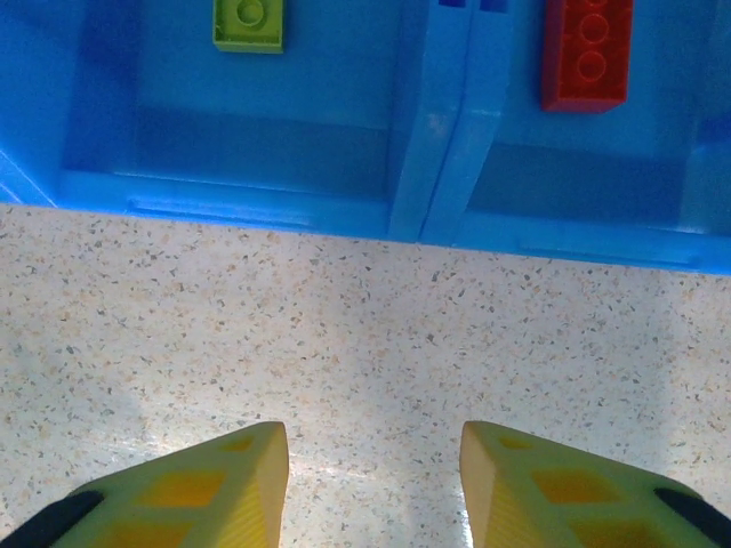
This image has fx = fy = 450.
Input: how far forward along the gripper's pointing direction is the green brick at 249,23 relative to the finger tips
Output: About 0.168 m along the axis.
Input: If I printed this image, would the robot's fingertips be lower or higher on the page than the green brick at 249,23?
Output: The robot's fingertips are lower in the image.
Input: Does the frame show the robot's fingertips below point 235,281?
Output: Yes.
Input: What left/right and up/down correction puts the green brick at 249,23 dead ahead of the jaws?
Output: Move 0.057 m left and 0.087 m up to align with the green brick at 249,23.
